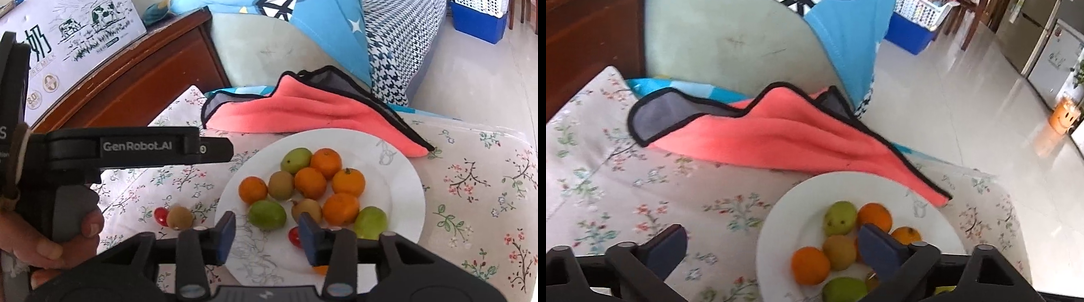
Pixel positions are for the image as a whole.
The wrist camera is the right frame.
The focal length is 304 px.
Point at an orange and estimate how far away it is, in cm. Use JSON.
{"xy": [810, 266], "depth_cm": 20.5}
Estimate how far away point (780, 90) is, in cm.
32.4
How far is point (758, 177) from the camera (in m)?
0.30
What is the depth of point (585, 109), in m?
0.27
